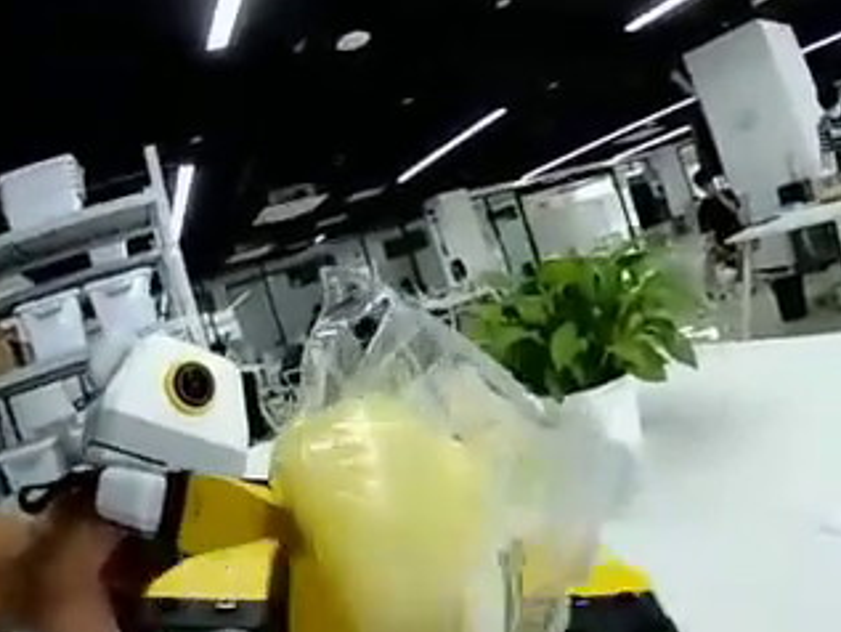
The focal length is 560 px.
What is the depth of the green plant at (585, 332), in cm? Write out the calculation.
Actual size ~ 18.3 cm
Endpoints: (572, 258), (596, 386)
Size in pixels = sqrt((596 - 572)**2 + (386 - 258)**2) = 130 px
Depth = focal length * actual size / size in pixels = 560 * 18.3 / 130 = 78.8 cm
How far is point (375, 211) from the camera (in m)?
5.704
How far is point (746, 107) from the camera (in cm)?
419.8
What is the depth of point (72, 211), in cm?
203.4
